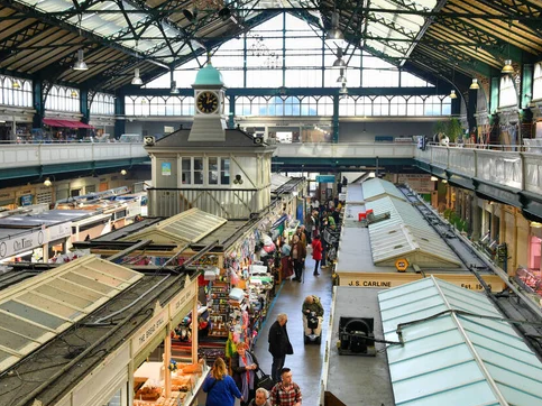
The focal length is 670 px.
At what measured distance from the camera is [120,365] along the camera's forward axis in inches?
249

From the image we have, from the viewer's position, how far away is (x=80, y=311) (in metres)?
7.00

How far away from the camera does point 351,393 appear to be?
18.8 ft

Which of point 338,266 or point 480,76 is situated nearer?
point 338,266

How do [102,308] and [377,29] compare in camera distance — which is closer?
[102,308]

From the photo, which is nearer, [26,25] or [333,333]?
[333,333]

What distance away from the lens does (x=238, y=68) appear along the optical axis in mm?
52369

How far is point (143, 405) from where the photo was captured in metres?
8.68

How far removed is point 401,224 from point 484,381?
9.00 metres

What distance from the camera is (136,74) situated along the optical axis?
3366 cm

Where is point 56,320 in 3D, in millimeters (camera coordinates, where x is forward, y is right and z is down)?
(6596, -2091, 1144)

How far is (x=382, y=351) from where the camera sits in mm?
6655

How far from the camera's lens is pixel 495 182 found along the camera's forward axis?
15663 millimetres

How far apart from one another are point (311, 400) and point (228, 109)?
142 ft

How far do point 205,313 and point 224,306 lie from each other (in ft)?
1.56

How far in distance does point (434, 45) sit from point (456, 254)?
24370 millimetres

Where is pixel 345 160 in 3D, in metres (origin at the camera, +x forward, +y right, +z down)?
(39.19, 4.31, -2.45)

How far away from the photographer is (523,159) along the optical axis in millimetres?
13152

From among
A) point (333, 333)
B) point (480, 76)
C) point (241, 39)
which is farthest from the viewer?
point (241, 39)

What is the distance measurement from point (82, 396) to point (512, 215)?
20.1 m

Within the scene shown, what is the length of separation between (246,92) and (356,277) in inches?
1718

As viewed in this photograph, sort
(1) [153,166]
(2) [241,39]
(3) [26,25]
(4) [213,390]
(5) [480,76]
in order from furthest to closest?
(2) [241,39]
(5) [480,76]
(3) [26,25]
(1) [153,166]
(4) [213,390]

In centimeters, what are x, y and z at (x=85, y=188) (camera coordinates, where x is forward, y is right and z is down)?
(4119, -1130, -86)
